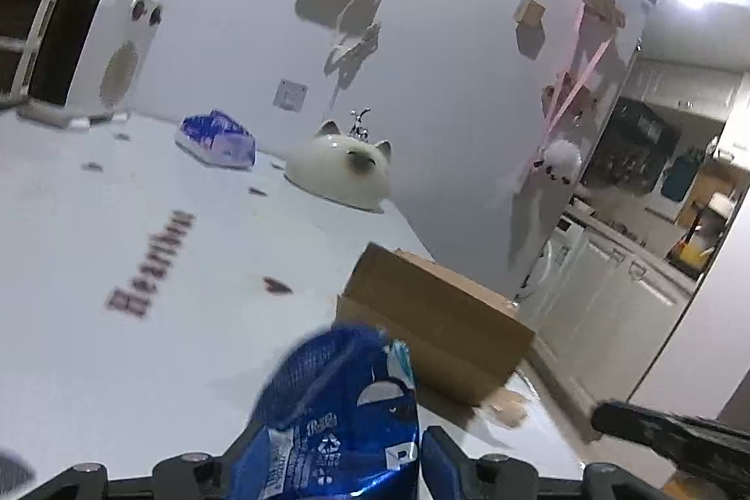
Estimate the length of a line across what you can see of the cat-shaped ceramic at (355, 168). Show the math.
Actual span: about 16.2 cm
Endpoints: (297, 148), (389, 181)
Span in pixels = sqrt((389 - 297)^2 + (181 - 148)^2) = 98 px
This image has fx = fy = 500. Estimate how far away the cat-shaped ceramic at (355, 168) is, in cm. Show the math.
Depth = focal length * actual span / span in pixels = 500 * 16.2 / 98 = 82.7 cm
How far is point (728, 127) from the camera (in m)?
1.59
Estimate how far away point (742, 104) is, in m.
1.51
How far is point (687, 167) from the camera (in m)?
2.29
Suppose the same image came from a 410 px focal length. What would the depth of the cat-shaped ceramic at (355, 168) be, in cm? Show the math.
Depth = focal length * actual span / span in pixels = 410 * 16.2 / 98 = 67.8 cm
